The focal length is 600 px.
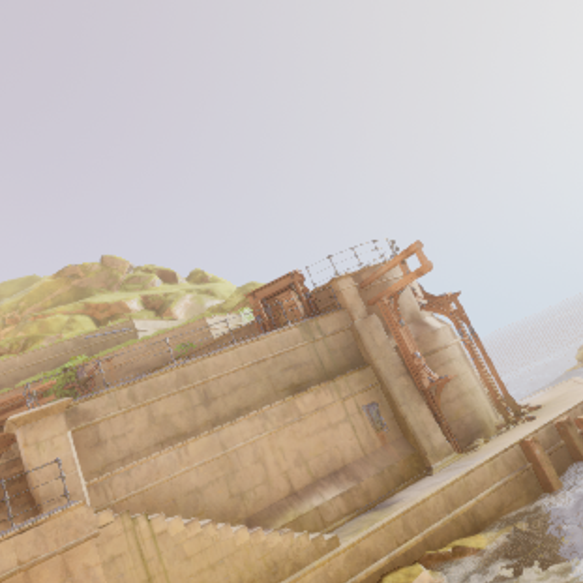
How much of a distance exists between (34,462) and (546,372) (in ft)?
183

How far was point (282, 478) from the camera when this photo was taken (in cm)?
1870

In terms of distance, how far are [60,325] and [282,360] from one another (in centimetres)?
1857

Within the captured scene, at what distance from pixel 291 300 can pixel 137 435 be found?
7.52 m

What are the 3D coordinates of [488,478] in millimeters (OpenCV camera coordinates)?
(5534, 5181, 18399)

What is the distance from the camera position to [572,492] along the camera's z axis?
19557 mm

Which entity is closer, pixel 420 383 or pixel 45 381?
pixel 420 383

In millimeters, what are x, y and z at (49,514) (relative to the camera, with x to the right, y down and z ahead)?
(-5159, 4627, 13349)

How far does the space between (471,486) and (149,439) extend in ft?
29.9

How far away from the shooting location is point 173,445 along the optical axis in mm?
17842

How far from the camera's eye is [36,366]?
84.6 feet

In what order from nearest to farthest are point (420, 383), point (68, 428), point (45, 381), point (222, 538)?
point (222, 538) < point (68, 428) < point (420, 383) < point (45, 381)

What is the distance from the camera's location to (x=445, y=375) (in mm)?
20728

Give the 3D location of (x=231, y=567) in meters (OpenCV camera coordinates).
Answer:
(-1.42, 6.12, 14.68)

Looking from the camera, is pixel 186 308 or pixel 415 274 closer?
pixel 415 274

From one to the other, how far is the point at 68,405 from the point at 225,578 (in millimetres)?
6097

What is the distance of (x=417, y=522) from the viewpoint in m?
16.9

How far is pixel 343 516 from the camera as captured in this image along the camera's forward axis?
61.4 feet

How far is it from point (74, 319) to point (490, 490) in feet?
79.1

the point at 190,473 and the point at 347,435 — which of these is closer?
the point at 190,473

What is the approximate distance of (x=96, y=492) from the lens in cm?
1639

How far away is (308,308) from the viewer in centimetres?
2271

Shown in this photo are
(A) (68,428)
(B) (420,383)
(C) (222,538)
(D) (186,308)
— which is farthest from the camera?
(D) (186,308)
